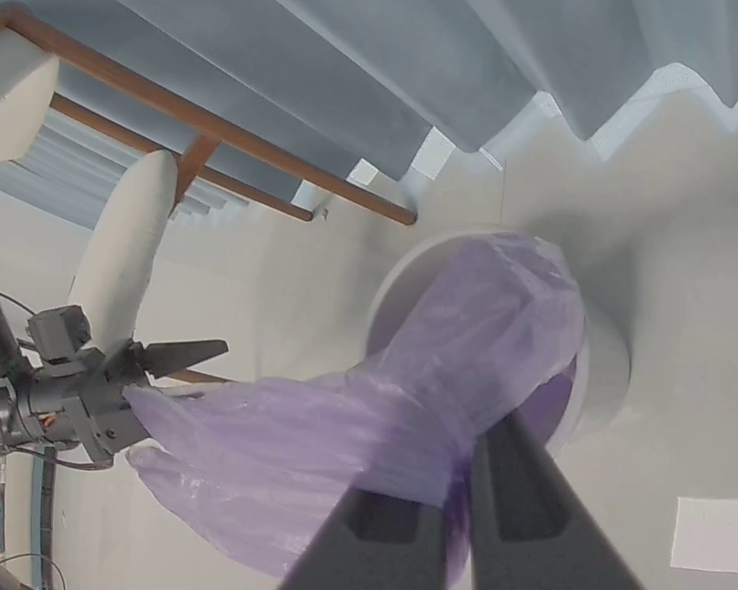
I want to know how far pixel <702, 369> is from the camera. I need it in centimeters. 37.3
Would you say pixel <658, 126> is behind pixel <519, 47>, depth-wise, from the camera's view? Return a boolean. true
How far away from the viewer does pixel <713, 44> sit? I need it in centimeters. 27.4
